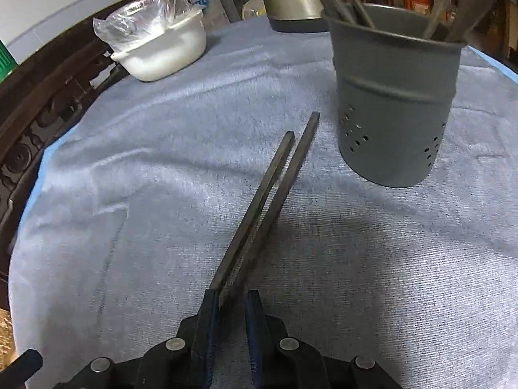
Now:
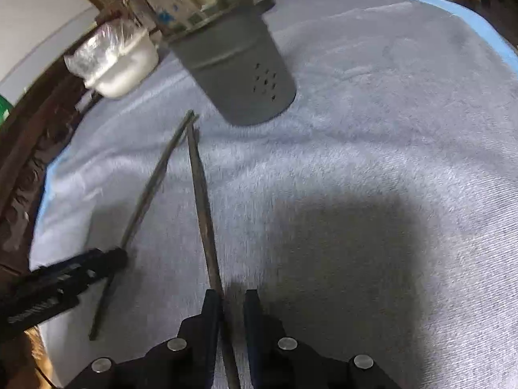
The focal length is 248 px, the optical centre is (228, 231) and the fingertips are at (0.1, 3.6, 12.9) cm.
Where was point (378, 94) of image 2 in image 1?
[502, 190]
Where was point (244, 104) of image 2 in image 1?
[399, 160]
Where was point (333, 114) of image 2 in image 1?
[473, 205]
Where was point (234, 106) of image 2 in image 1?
[379, 156]
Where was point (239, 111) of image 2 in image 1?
[385, 165]
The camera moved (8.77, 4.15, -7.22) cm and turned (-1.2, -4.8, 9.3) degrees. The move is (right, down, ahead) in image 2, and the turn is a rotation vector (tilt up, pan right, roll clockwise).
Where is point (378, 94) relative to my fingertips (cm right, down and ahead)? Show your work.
Same point in image 1: (502, 190)
Lens distortion: too large to triangulate
Depth ≈ 14.7 cm
Right of the camera ≈ 11.8 cm
Down from the camera ≈ -10.8 cm
Offset = (right, down, depth) − fingertips = (11.8, -10.8, 14.7) − (0.1, 3.6, 12.9) = (11.7, -14.4, 1.8) cm
Is that point where the fingertips would close? no
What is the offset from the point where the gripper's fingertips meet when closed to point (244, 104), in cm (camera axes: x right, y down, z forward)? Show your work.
Same point in image 1: (399, 160)
Lens distortion: too large to triangulate
Depth ≈ 17.4 cm
Right of the camera ≈ 1.2 cm
Down from the camera ≈ -9.9 cm
Offset = (right, down, depth) − fingertips = (1.2, -9.9, 17.4) − (0.1, 3.6, 12.9) = (1.1, -13.5, 4.5) cm
Is that point where the fingertips would close? no
